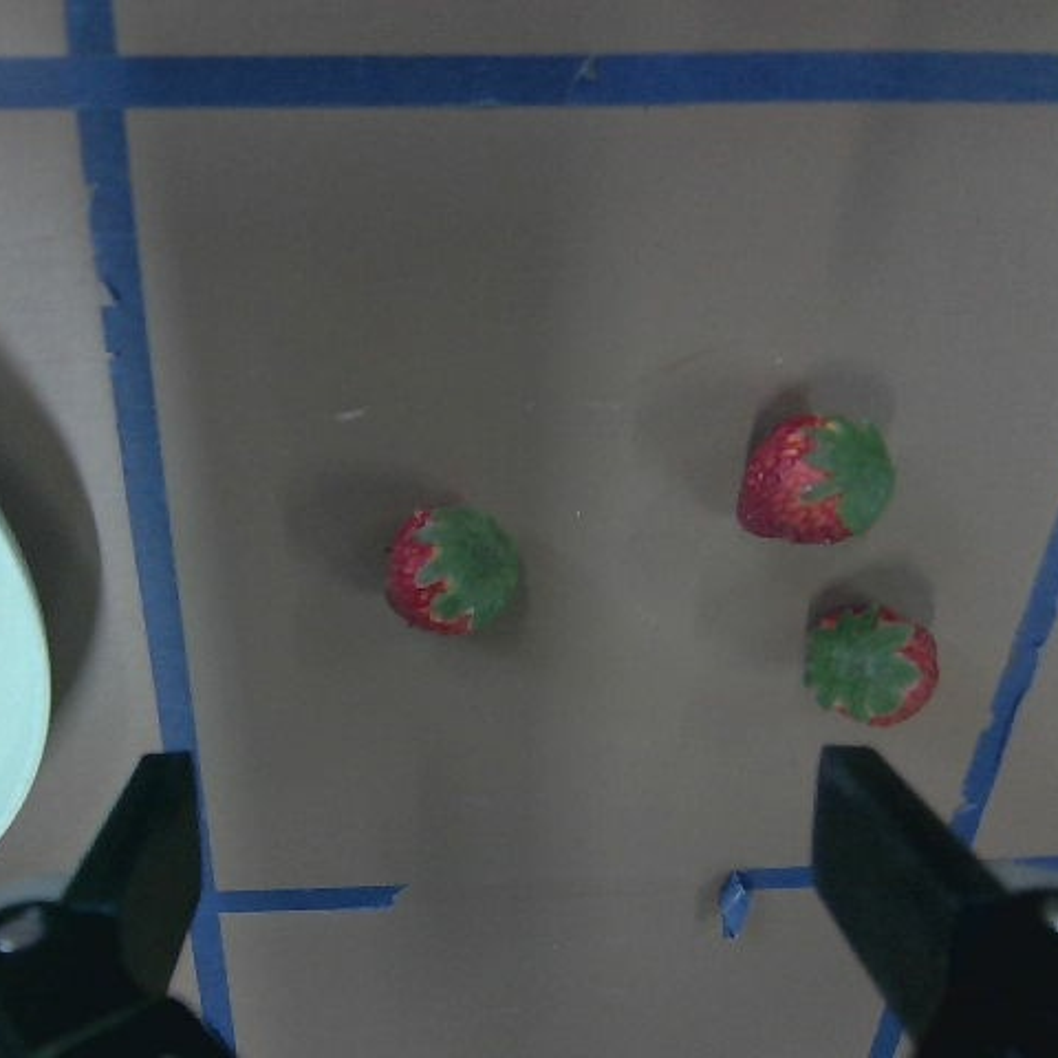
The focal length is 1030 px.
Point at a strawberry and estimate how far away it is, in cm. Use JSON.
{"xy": [816, 486], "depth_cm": 22.8}
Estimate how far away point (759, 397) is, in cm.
24.7
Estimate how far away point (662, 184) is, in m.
0.222
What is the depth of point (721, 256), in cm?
23.0
